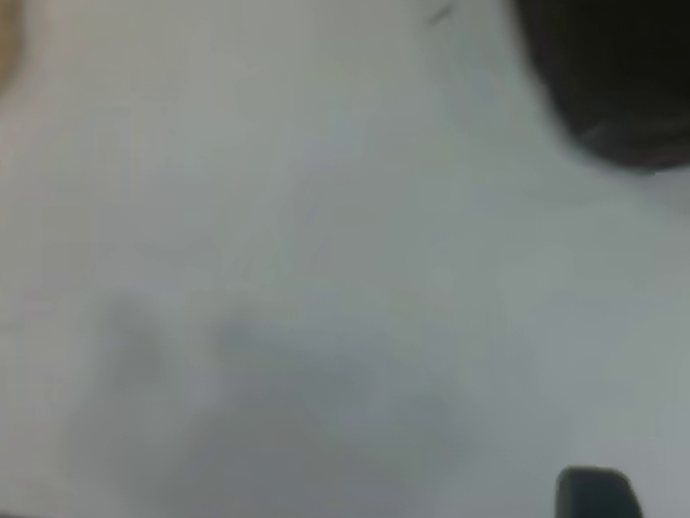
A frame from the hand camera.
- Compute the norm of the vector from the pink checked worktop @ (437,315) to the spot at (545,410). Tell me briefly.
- I can't tell, because I don't see any pink checked worktop.
